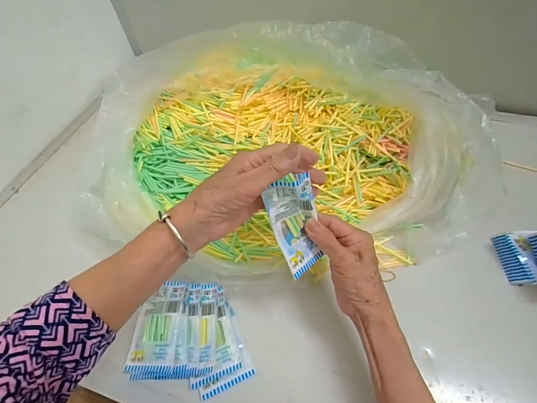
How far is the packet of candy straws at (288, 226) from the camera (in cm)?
32.9
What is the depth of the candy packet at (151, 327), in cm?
38.4
